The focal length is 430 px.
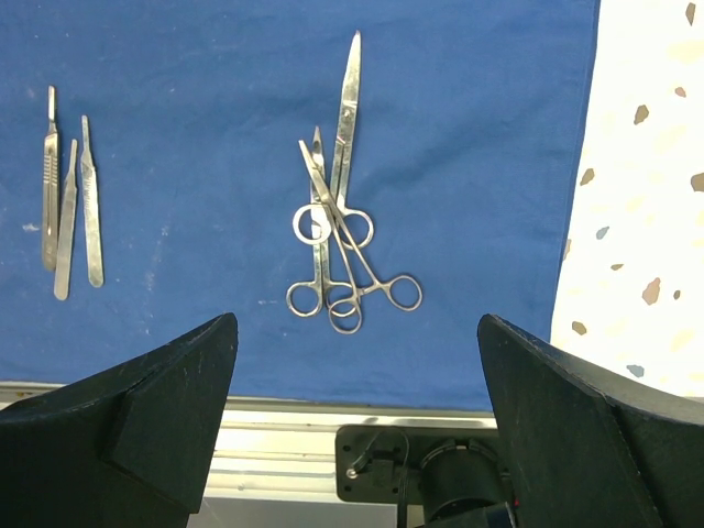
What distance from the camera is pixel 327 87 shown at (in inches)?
10.76

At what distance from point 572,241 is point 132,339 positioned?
33.9cm

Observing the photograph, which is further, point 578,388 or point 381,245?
point 381,245

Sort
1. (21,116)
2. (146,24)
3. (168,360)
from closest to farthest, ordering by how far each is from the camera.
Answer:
(168,360)
(146,24)
(21,116)

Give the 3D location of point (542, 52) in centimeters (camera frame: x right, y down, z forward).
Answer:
(11.1, -13.4, 26.2)

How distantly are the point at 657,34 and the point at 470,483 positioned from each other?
0.31 meters

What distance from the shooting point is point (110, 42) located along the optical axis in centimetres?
27.3

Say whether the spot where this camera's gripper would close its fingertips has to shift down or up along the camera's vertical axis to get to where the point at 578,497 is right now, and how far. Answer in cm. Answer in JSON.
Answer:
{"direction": "down", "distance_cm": 2.5}

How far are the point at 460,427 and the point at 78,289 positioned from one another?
12.55 inches

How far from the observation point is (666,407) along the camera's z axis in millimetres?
67

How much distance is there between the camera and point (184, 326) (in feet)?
1.09

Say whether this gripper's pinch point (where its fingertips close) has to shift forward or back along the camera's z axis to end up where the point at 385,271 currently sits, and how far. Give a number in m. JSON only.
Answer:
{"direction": "forward", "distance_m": 0.163}

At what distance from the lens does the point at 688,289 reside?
1.004 feet

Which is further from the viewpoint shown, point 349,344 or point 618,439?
point 349,344

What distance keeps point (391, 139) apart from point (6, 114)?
0.857ft

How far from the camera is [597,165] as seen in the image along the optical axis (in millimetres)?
286

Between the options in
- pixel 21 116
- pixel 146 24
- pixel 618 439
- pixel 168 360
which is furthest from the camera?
pixel 21 116

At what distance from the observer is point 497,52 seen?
0.26 m

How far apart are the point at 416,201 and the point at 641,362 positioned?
8.40 inches

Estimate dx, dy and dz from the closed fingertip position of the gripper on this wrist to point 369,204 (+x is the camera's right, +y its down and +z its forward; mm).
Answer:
(7, -64, 148)

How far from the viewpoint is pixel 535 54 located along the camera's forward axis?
262 millimetres

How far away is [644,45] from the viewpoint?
0.865 feet

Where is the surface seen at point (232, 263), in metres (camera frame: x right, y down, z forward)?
(-0.094, -0.005, 0.317)

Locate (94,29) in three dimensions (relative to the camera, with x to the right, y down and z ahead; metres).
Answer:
(-0.170, -0.154, 0.272)

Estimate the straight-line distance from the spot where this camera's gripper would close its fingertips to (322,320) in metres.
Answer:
0.18

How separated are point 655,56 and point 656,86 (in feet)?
0.06
